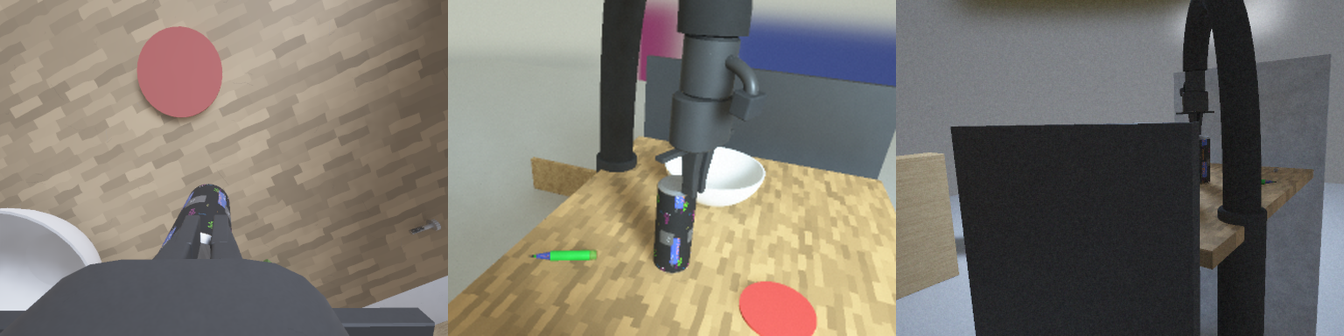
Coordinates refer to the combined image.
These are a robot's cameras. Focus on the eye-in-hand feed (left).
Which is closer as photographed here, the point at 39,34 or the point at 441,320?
the point at 39,34

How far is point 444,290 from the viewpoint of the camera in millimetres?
1275

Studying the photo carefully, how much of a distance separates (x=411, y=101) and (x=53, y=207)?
1.511ft

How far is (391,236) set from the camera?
272 mm

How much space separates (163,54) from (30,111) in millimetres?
173

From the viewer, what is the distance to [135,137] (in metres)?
0.250

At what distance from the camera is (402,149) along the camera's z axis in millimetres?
253

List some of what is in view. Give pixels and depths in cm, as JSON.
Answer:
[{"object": "bolt", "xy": [427, 225], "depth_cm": 26.0}, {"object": "bowl", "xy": [38, 255], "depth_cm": 27.2}, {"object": "coaster", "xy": [179, 72], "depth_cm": 23.3}]

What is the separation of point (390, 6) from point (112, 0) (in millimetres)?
304

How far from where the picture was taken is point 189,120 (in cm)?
24.7

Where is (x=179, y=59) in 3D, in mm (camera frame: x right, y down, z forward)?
(-50, -122, 231)

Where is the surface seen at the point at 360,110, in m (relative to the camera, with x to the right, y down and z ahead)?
(0.161, -0.069, 0.245)

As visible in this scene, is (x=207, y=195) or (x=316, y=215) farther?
(x=316, y=215)

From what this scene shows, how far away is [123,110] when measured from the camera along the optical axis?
9.62 inches

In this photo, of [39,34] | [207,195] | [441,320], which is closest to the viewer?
[207,195]

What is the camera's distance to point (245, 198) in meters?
0.263

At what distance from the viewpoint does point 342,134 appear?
24.9 cm

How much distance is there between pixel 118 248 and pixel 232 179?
0.583ft
